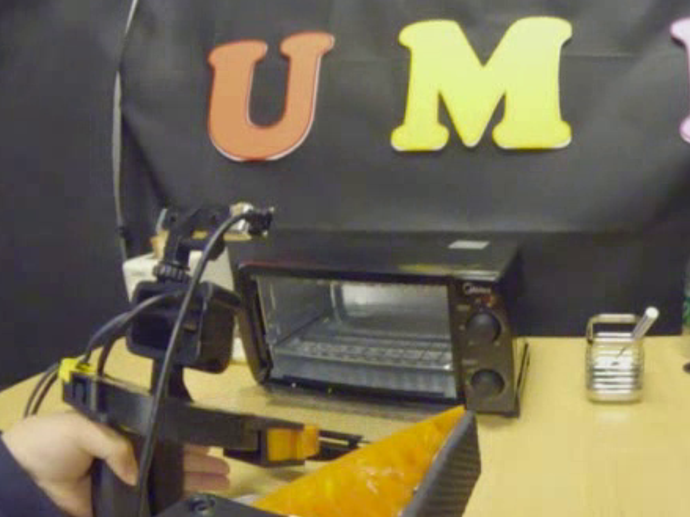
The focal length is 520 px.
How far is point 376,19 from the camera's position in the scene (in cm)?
97.5

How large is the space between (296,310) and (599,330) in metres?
0.434

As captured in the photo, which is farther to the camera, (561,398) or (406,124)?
(406,124)

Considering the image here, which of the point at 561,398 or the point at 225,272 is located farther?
the point at 225,272

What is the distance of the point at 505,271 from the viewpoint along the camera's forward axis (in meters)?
0.533

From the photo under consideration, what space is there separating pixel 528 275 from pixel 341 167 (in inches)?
17.81

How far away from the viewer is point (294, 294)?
29.07 inches

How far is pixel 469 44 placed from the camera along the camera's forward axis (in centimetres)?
90.4

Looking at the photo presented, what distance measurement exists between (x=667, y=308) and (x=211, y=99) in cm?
108.6

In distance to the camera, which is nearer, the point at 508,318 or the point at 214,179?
the point at 508,318

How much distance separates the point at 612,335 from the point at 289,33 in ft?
3.122

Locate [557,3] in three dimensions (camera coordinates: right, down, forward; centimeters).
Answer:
(36.8, -57.6, 81.7)

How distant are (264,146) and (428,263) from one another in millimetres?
629

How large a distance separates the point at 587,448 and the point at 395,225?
2.119ft

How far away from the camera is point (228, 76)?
107.4cm

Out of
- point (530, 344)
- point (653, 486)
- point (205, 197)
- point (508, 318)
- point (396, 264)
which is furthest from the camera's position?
point (205, 197)

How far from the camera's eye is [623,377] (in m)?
0.528

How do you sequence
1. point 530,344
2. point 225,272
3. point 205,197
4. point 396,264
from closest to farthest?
point 396,264, point 530,344, point 225,272, point 205,197

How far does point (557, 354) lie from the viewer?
719mm

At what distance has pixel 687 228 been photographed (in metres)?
0.744

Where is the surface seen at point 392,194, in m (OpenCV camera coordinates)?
(0.092, -0.143, 0.997)

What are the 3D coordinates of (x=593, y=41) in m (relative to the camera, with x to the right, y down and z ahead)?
(0.437, -0.478, 0.793)

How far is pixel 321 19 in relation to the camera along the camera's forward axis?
1.016 meters
